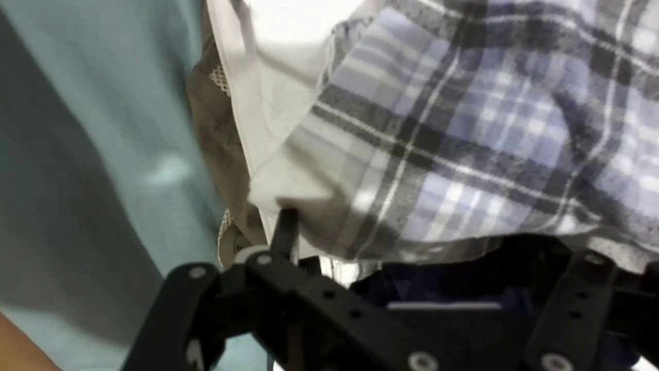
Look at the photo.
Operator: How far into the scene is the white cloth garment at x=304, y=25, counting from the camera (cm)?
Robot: 18.6 cm.
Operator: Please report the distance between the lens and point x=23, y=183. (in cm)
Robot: 22.4 cm.
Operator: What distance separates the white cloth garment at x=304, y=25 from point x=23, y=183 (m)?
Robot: 0.190 m.
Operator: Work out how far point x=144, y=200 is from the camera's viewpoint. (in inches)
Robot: 9.7 in.
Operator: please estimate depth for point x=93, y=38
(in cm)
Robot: 19.8 cm.
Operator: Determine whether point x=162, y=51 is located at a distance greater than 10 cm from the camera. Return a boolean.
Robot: True
